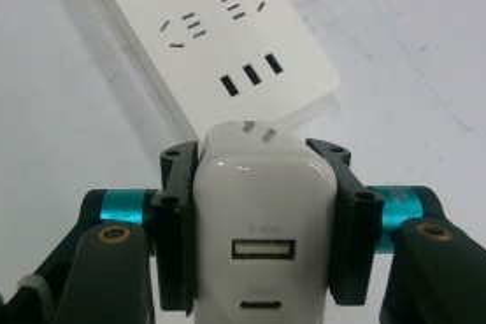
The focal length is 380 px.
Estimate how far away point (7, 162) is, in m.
0.211
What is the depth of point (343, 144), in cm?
22.9
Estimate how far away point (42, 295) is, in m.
0.071
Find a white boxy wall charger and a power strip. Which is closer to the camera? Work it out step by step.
White boxy wall charger: pixel (265, 183), depth ≈ 8.8 cm
Power strip: pixel (232, 58), depth ≈ 20.0 cm
Depths: 8.8 < 20.0
Closer: white boxy wall charger
